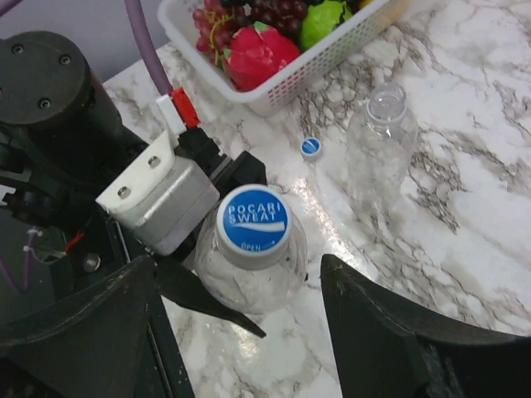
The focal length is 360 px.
The left/right displacement of the blue-and-white bottle cap at (x=254, y=216) relative to the tool tip is 0.3 in to the right.
Lining my fingers up with the green fruit takes a sideways move of 4.2 in to the right.
To be level with the green fruit, the gripper must still advance 17.0 in.
